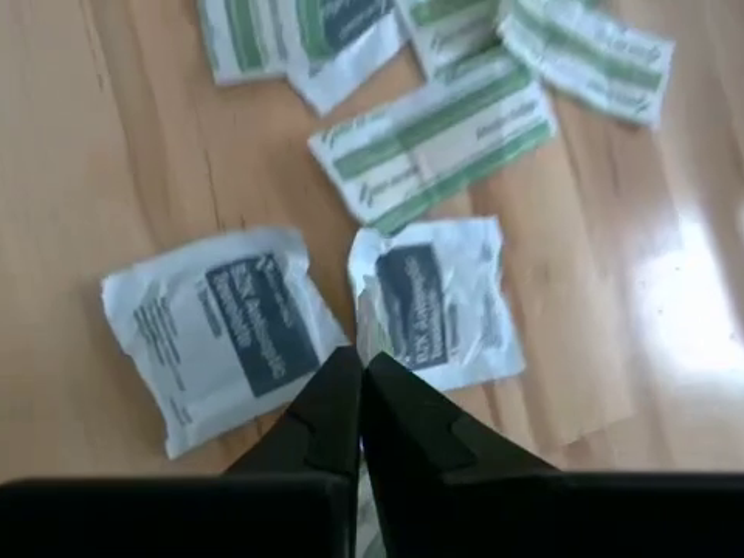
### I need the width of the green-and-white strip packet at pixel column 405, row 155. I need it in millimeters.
33 millimeters

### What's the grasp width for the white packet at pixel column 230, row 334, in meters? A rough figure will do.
0.05 meters

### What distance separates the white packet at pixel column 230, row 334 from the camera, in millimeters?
132 millimeters

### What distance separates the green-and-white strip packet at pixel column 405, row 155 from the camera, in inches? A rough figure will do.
6 inches

